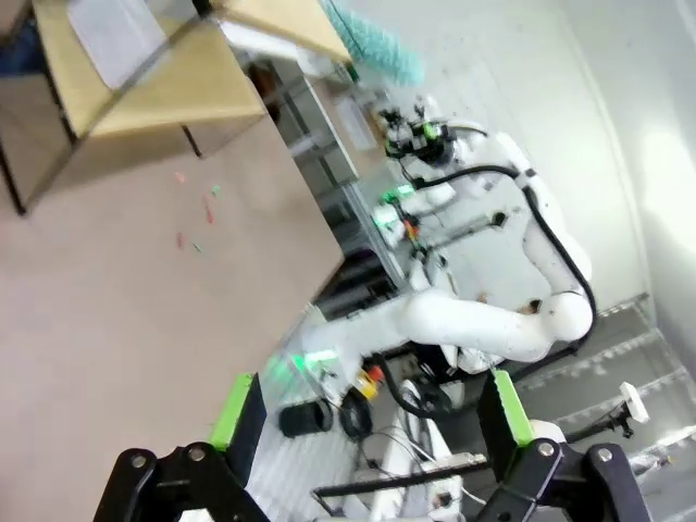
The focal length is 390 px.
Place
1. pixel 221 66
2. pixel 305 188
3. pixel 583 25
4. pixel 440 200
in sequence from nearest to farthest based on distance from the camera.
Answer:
pixel 221 66 → pixel 305 188 → pixel 440 200 → pixel 583 25

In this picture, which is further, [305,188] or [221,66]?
[305,188]

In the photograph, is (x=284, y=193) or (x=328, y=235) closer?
(x=284, y=193)

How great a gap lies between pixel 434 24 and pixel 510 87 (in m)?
0.91

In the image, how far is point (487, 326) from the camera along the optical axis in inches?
33.27

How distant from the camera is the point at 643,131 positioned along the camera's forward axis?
2349 mm

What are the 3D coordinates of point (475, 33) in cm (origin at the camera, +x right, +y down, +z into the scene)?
(109.6, -225.8, 298.1)

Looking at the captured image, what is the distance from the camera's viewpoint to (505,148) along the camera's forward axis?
808 mm

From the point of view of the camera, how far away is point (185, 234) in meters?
0.61

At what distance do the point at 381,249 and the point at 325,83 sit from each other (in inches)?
39.10

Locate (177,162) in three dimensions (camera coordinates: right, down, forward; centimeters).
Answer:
(-32.2, -21.4, 64.1)

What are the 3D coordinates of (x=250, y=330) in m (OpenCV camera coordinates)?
(-0.187, 0.088, 0.680)

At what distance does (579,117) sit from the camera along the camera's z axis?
302.0cm

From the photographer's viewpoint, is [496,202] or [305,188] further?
[496,202]

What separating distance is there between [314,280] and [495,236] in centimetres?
314.3

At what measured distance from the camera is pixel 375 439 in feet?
3.81

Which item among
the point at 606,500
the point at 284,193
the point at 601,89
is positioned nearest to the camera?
the point at 606,500

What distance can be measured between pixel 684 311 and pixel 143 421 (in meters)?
3.80

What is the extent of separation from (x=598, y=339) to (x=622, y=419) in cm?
376.0

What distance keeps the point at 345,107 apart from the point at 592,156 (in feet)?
8.31

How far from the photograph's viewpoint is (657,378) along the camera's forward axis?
2708 millimetres

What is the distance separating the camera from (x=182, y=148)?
0.66 meters

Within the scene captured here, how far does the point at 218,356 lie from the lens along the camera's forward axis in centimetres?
58.8
